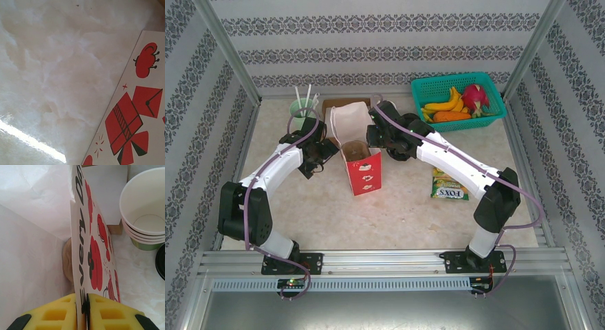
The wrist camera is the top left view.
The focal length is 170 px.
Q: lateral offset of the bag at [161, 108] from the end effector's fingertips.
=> Right by 6.5 centimetres
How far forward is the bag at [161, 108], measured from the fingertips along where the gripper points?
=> 3.9 centimetres
